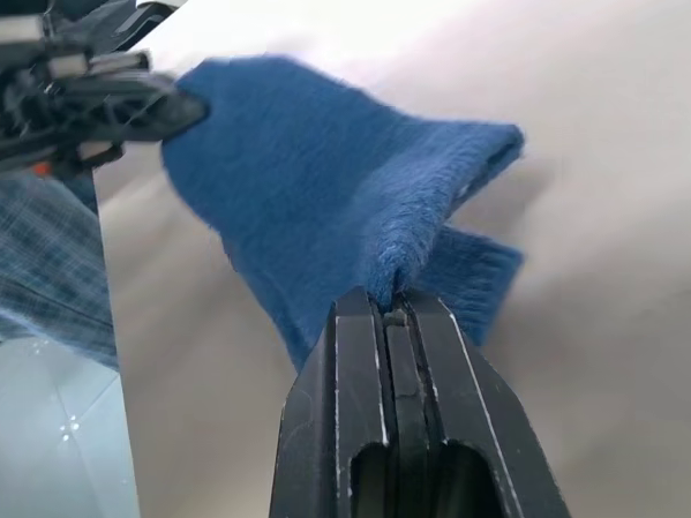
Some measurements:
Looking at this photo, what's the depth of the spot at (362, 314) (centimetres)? 7.4 cm
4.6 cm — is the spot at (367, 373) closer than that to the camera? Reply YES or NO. NO
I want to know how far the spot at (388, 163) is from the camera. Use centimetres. 14.7 cm
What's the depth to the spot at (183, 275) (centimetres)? 24.9 cm
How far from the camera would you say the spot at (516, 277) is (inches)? 6.2 in
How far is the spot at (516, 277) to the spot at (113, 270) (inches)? 9.6 in
